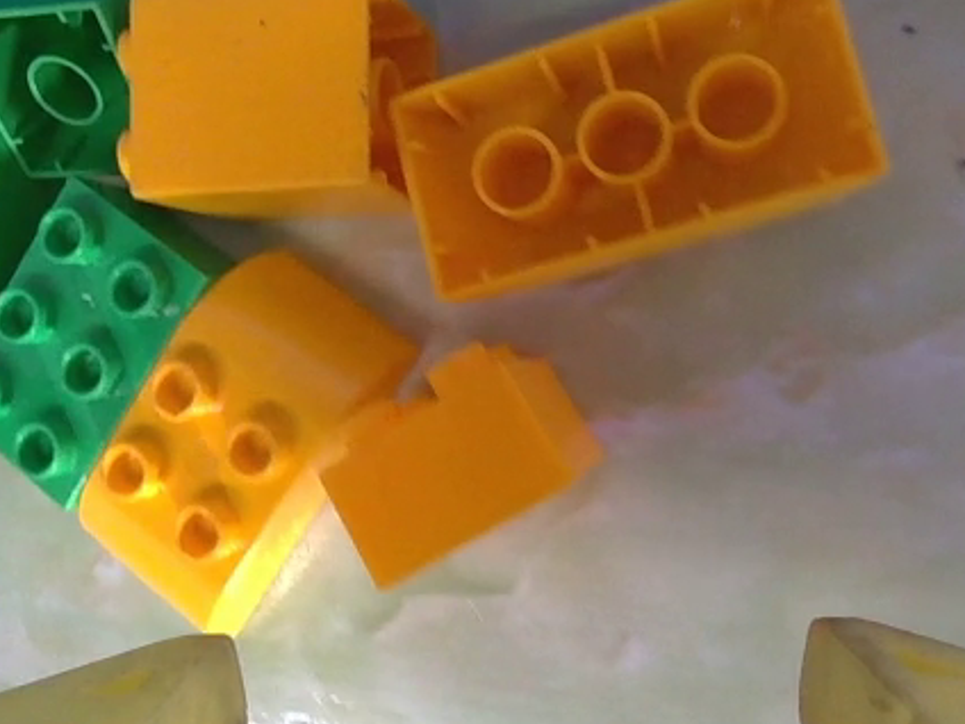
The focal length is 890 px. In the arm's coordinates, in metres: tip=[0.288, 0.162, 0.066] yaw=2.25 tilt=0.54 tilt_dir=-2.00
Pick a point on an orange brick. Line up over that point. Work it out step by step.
Orange brick: at (708, 114)
Where the gripper would land: (606, 557)
Offset right in the image ≈ 0.019 m
Offset up in the image ≈ 0.067 m
Image right, in the arm's axes = (cos(yaw), sin(yaw)) = (cos(2.25), sin(2.25)) = (-0.628, 0.778)
Image up, in the arm's axes = (-sin(yaw), cos(yaw)) = (-0.778, -0.628)
Move = offset right · image right + offset up · image up = 0.019 · (-0.628, 0.778) + 0.067 · (-0.778, -0.628) = (-0.064, -0.027) m
Goal = tip + move = (0.288, 0.162) + (-0.064, -0.027) = (0.224, 0.135) m
Distance to move = √((-0.064)² + (-0.027)²) = 0.069 m
Lined up before moving (within 0.02 m)? 0.069 ≥ 0.02, so no
